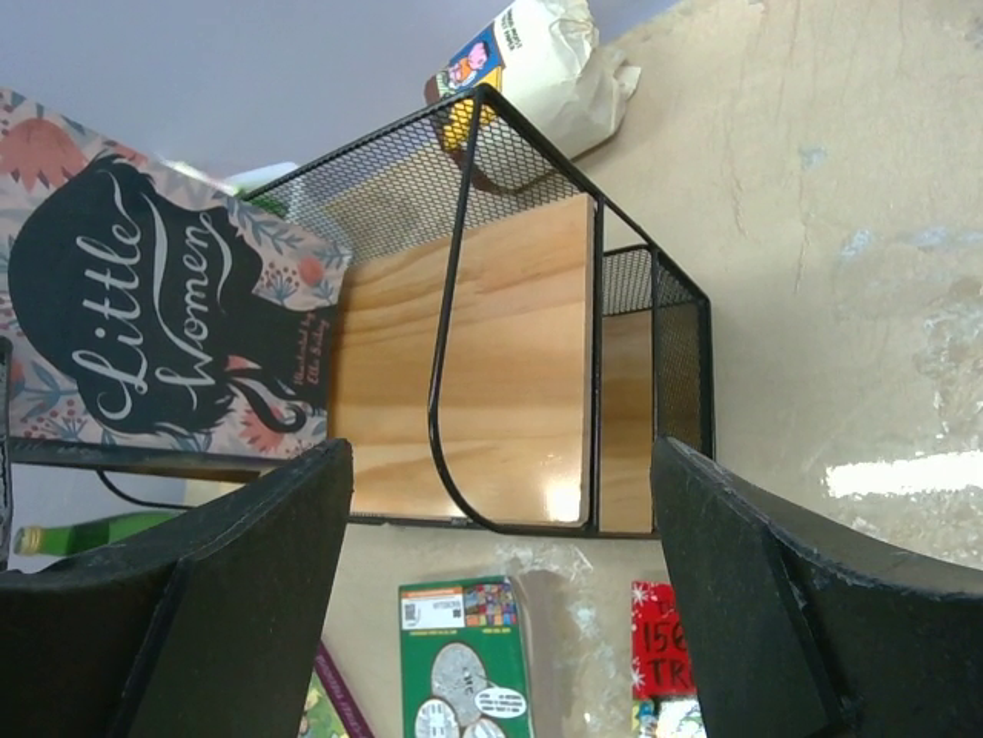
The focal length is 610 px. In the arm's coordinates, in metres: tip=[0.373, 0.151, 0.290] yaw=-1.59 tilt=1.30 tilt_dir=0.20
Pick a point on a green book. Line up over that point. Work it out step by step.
Green book: pixel (463, 641)
Going straight down, the gripper lands at: (785, 535)
Offset right in the image ≈ -0.224 m
Offset up in the image ≈ -0.064 m
Image right, in the arm's axes = (cos(yaw), sin(yaw)) = (cos(-1.59), sin(-1.59)) = (-0.019, -1.000)
Image up, in the arm's axes = (-sin(yaw), cos(yaw)) = (1.000, -0.019)
Move = offset right × image right + offset up × image up = -0.224 × (-0.019, -1.000) + (-0.064) × (1.000, -0.019) = (-0.060, 0.225) m
New position = tip + move = (0.373, 0.151) + (-0.060, 0.225) = (0.313, 0.376) m
Distance to move = √((-0.060)² + 0.225²) = 0.233 m
Already lined up (within 0.02 m)? 0.233 ≥ 0.02, so no
